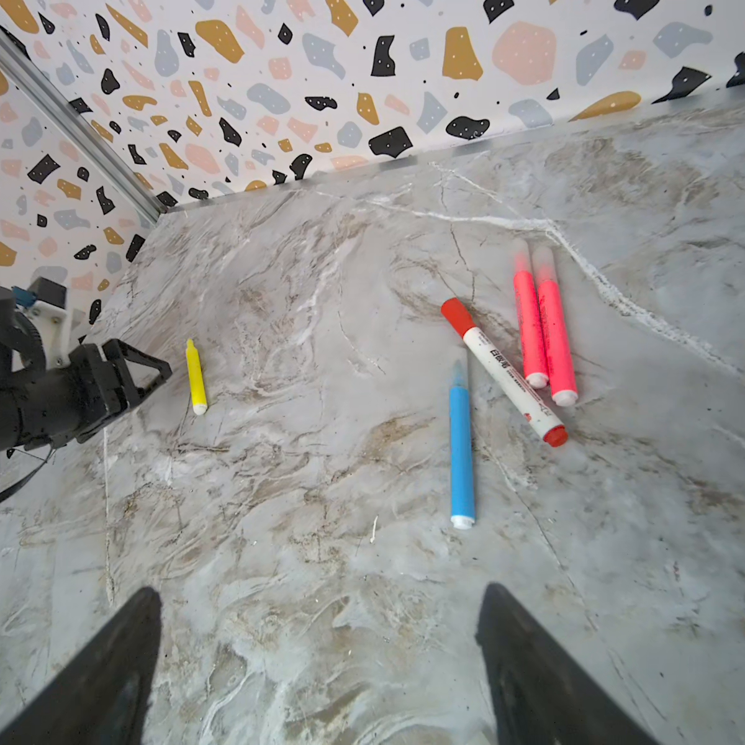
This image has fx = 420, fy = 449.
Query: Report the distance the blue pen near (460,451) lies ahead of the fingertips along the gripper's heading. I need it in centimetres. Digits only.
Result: 18.3
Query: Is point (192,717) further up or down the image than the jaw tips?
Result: down
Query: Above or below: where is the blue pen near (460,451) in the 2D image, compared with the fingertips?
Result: above
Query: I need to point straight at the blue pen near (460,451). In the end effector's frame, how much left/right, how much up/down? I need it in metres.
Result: right 0.099, then down 0.095
